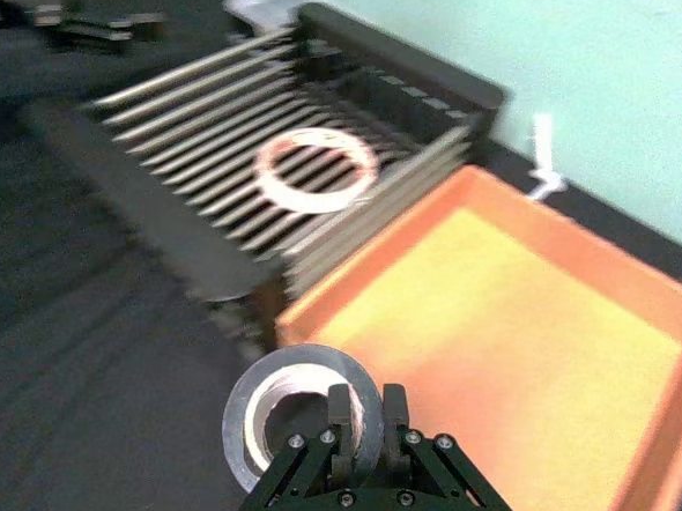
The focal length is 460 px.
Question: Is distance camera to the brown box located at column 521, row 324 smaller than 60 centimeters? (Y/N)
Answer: Y.

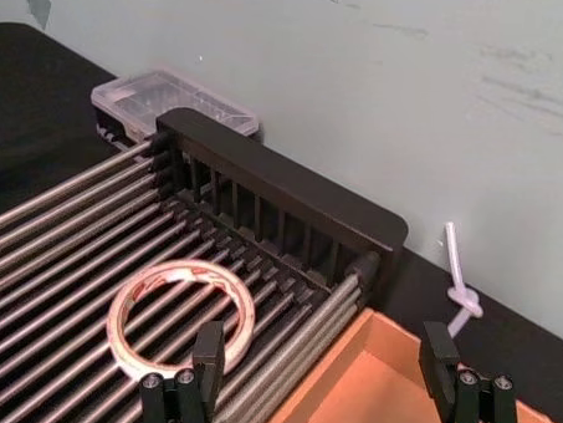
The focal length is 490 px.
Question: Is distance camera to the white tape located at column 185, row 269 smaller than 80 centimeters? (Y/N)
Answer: Y.

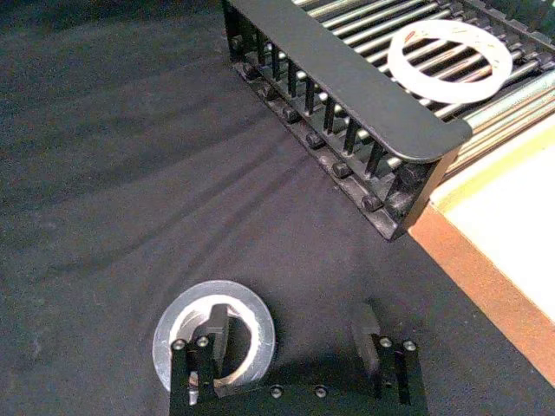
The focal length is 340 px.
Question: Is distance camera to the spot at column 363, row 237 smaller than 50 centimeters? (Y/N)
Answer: Y.

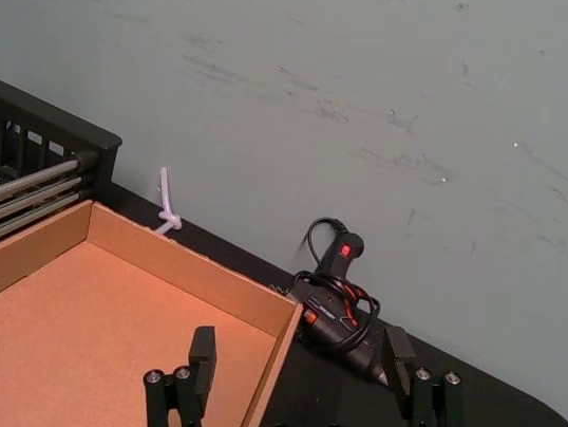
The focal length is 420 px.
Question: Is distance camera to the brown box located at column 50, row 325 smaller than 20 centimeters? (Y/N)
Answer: N.

